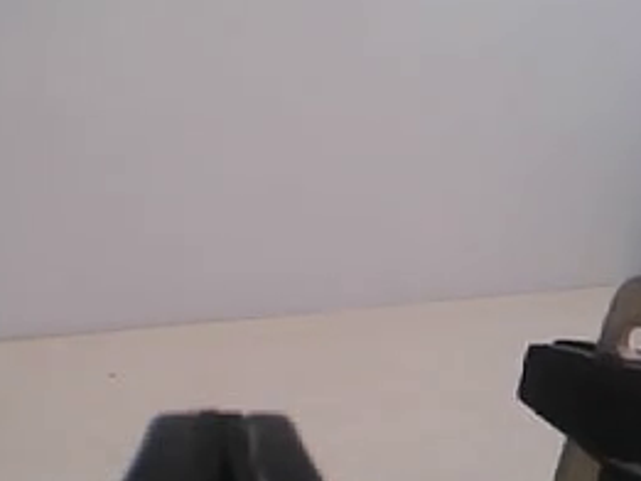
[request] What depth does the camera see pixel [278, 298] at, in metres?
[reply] ~0.890 m
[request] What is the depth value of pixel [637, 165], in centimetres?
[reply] ~104.4 cm
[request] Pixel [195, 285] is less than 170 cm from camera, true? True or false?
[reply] true
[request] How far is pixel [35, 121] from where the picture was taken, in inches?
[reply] ~28.0 in
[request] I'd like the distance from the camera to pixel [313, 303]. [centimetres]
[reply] ~91.1 cm
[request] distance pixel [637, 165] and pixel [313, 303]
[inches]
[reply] ~12.6 in
